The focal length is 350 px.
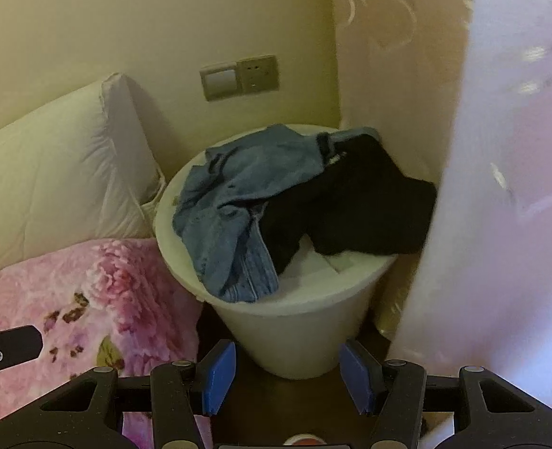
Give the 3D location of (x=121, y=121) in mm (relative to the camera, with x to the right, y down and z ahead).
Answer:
(-333, -228, 685)

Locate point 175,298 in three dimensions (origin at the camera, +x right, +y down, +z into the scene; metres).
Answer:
(-0.239, 0.172, 0.798)

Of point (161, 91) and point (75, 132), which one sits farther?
point (161, 91)

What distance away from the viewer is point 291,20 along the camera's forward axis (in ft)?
2.307

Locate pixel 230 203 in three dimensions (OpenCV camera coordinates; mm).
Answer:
(-65, -31, 501)

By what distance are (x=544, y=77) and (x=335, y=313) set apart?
50.4 centimetres

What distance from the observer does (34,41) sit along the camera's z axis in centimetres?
58.6

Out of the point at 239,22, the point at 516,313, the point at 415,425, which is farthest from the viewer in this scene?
the point at 239,22

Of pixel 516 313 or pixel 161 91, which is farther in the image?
pixel 161 91

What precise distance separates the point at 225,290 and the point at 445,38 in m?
0.431

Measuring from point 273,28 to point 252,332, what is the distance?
656mm

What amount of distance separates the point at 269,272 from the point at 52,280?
0.485m

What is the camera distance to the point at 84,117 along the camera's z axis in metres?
0.605

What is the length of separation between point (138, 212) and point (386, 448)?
2.553 feet

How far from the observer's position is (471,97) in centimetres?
24.6

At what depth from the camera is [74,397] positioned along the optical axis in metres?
0.069

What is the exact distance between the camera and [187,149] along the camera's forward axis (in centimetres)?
88.5

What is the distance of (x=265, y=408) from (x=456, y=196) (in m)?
0.786

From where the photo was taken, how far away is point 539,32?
16.1 cm

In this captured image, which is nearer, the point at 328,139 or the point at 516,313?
the point at 516,313

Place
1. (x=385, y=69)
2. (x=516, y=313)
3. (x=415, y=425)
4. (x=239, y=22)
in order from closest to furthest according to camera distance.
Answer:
(x=415, y=425)
(x=516, y=313)
(x=385, y=69)
(x=239, y=22)

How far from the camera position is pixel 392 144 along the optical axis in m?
0.636

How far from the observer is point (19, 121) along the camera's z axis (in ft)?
2.015
